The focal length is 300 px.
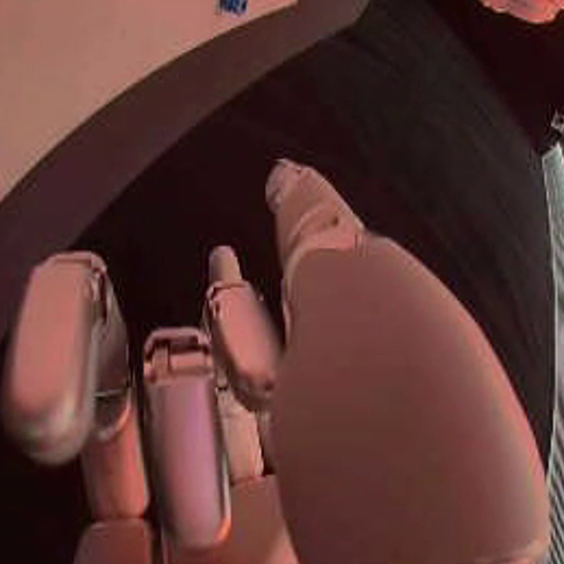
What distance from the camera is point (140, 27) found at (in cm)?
17.7

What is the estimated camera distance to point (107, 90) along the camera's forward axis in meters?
0.191

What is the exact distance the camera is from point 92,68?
0.535 ft

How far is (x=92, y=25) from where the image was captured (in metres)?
0.139

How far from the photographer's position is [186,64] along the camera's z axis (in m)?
0.262

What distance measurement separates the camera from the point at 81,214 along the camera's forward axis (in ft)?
0.836

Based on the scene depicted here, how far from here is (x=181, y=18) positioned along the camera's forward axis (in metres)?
0.208
